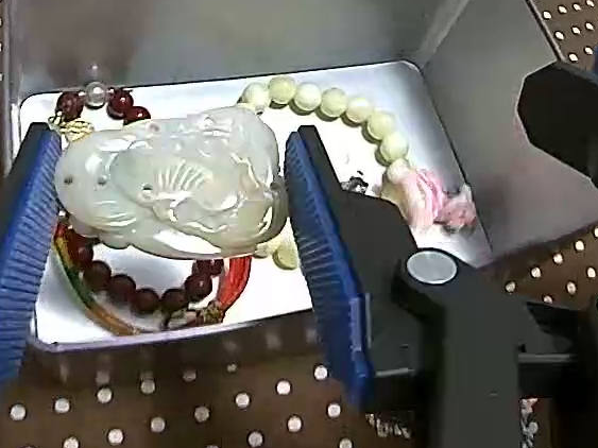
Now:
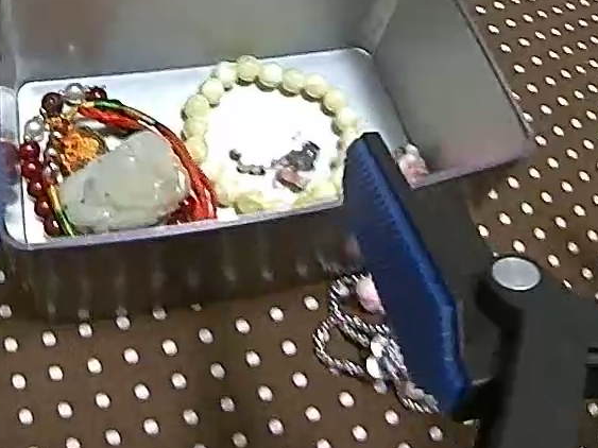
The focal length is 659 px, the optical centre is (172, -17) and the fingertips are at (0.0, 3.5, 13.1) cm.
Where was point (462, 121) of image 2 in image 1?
[520, 158]
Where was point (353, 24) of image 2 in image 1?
[405, 37]
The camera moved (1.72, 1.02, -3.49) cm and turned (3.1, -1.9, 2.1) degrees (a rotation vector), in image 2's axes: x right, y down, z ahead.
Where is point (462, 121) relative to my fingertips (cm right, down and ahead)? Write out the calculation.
Same point in image 1: (520, 158)
Lens distortion: too large to triangulate
Depth ≈ 19.2 cm
Right of the camera ≈ 9.2 cm
Down from the camera ≈ 4.4 cm
From the fingertips = (right, down, depth) - fingertips = (9.2, 4.4, 19.2) - (0.0, 3.5, 13.1) = (9.2, 0.9, 6.1) cm
Between the fingers? no
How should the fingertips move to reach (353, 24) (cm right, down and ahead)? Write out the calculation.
Same point in image 1: (405, 37)
Lens distortion: small
With the camera's turn undone = (405, 37) rotated by (-3.1, 1.9, -2.1) degrees = (434, 65)
Shift in x = 434 - 353 = 81 px
Pixels from centre = 434 - 172 = 262 px
Depth = (focal length × move right - pixels from centre × move ahead) / shift = (659 × 1.72 - 262 × (-3.49)) / 81 = (1133.48 - (-914.38)) / 81 = 2047.86 / 81 = 25.3 cm
Right of the camera ≈ 7.1 cm
Down from the camera ≈ 1.6 cm
From the fingertips = (right, down, depth) - fingertips = (7.1, 1.6, 25.3) - (0.0, 3.5, 13.1) = (7.1, -1.9, 12.2) cm
Between the fingers? no
